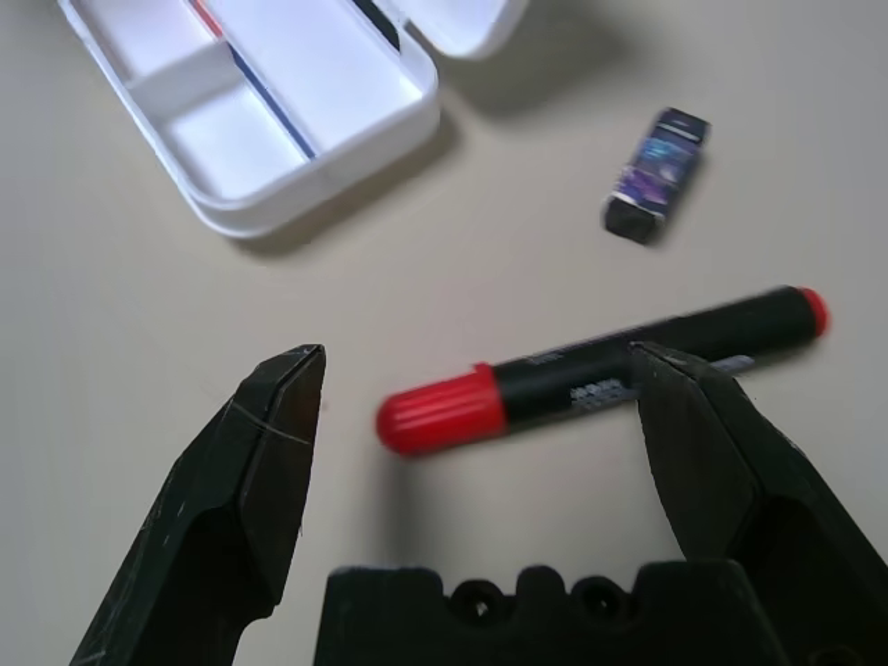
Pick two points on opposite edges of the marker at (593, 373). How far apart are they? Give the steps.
Actual size ≈ 12.5 cm
Opposite edges: (378, 428), (827, 314)
Apparent size = sqrt((827 - 378)^2 + (428 - 314)^2) = 463 px
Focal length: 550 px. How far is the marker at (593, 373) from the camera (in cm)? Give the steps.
Depth = focal length * actual size / apparent size = 550 * 12.5 / 463 = 14.8 cm
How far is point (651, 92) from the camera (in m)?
0.19
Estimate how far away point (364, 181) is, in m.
0.18
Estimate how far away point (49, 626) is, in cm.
14.0
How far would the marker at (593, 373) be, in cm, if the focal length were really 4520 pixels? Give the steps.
Depth = focal length * actual size / apparent size = 4520 * 12.5 / 463 = 122.0 cm
